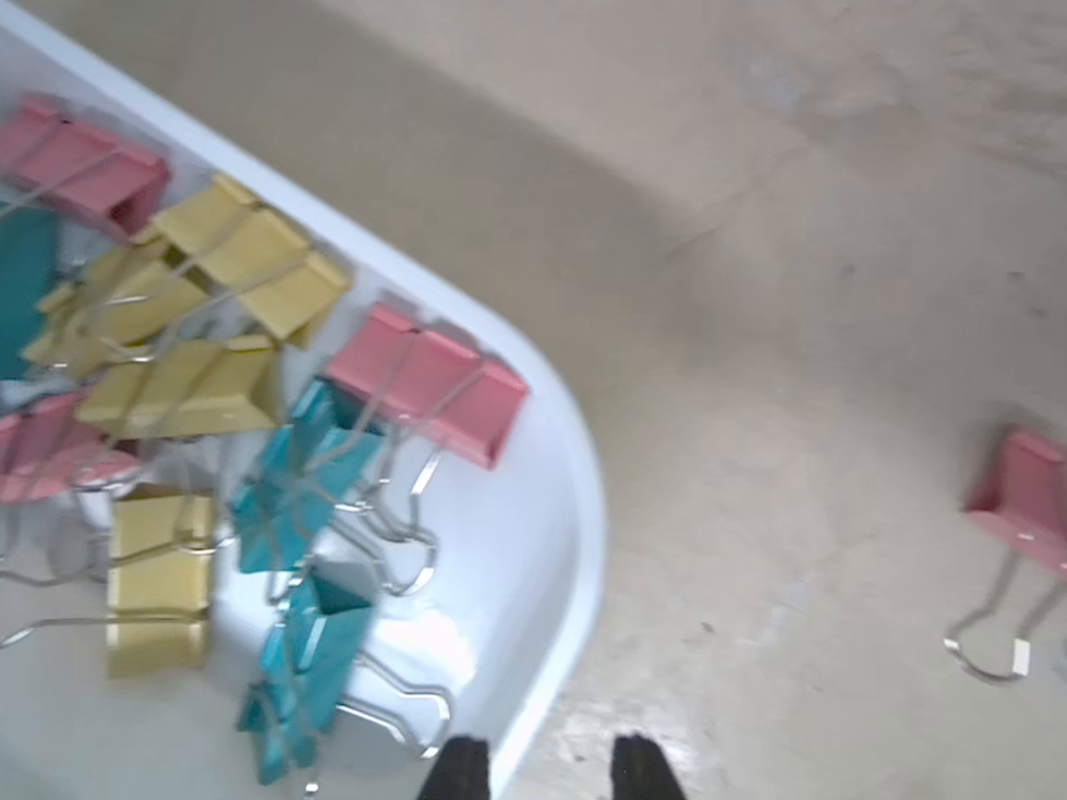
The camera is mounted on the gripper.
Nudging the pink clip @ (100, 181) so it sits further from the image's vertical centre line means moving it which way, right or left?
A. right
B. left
B.
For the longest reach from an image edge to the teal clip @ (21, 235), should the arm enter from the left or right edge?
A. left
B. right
B.
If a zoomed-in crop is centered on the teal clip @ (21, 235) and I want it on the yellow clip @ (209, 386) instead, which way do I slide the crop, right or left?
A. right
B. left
A.
